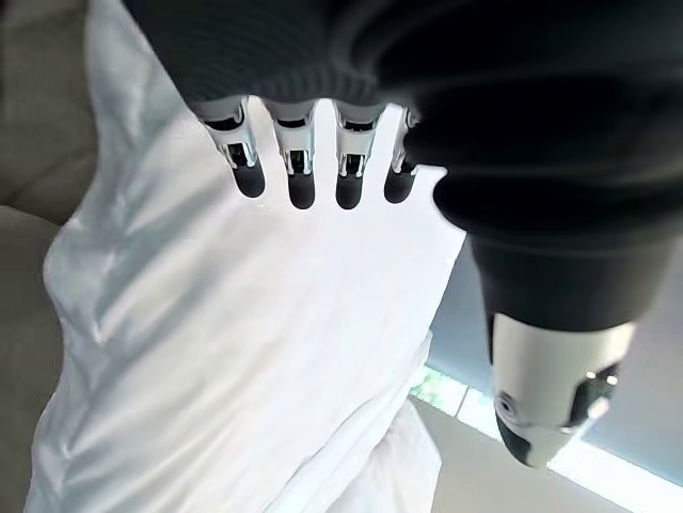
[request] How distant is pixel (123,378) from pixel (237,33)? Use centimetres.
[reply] Approximately 24.0 centimeters.
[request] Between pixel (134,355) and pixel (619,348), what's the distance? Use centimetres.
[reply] About 25.6 centimeters apart.
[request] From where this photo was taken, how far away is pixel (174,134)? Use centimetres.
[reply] The camera is 20.0 centimeters from pixel (174,134).
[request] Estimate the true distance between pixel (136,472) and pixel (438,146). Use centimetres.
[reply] Roughly 30.6 centimeters in a straight line.
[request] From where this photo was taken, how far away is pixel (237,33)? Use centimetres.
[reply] It's roughly 6.1 centimeters from the lens.
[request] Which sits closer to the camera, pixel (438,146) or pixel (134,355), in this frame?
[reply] It looks like pixel (438,146) is nearer.
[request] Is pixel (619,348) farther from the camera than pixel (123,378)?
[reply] No
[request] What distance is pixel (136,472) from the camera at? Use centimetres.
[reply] Looks like 24.8 centimeters.
